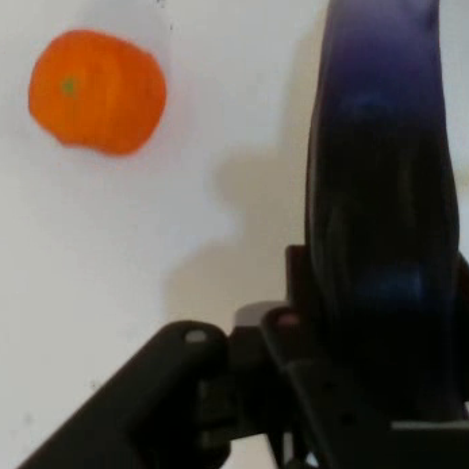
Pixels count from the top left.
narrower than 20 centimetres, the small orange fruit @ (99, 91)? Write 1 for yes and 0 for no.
1
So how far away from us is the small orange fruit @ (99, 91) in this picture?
37.9 centimetres
